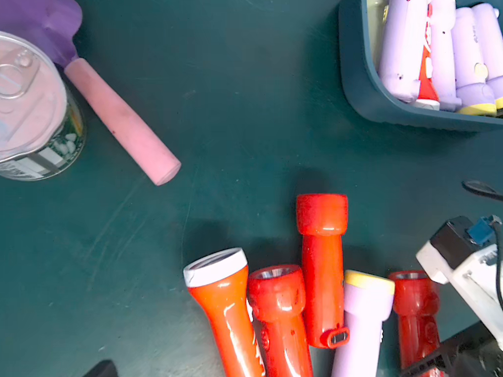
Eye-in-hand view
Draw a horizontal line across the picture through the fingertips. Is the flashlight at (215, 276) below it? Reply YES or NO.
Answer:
NO
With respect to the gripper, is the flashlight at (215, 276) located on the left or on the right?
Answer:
left
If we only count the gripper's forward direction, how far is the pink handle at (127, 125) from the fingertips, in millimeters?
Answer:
172 mm
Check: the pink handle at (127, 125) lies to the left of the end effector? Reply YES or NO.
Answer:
YES
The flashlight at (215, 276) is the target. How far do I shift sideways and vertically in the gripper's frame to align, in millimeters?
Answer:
48 mm left, 80 mm down
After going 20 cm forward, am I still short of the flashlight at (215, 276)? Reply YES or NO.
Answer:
NO
